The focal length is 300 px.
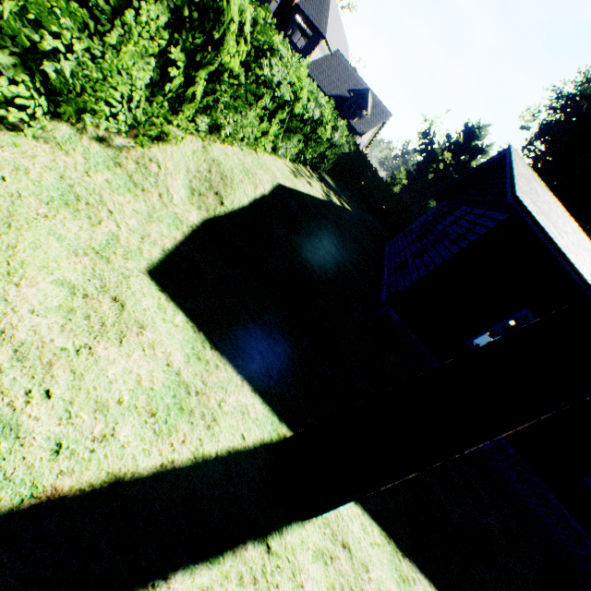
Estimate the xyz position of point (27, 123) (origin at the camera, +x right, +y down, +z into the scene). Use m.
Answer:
(-3.71, -2.38, 4.09)

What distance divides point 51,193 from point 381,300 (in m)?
7.18

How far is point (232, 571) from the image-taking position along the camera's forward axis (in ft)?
8.51

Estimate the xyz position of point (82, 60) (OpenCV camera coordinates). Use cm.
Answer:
(-245, -270, 340)

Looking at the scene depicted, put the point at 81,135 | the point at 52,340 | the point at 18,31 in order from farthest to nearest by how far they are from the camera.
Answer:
the point at 81,135 > the point at 18,31 > the point at 52,340

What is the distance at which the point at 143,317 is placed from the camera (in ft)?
11.6

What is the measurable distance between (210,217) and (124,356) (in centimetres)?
372

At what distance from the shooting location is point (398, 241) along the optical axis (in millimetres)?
15109

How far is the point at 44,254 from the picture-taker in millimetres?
3127

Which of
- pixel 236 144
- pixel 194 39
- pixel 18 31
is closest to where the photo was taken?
pixel 18 31

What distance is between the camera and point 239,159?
7.25m

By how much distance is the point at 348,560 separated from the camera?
3.52 metres

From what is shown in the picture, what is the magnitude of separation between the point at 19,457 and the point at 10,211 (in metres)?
2.53

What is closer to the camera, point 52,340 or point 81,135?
point 52,340

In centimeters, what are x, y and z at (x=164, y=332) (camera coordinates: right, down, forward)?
(-160, 46, 361)

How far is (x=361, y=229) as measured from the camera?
14508mm

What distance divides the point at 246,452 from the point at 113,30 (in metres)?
5.13

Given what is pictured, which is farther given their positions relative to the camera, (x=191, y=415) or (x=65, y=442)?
(x=191, y=415)

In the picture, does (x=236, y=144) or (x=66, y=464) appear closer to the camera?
(x=66, y=464)

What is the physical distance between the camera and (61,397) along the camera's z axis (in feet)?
8.11

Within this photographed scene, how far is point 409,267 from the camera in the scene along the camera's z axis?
9.25m

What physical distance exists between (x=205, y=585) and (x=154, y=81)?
6.29 metres

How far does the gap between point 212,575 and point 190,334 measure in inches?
94.9
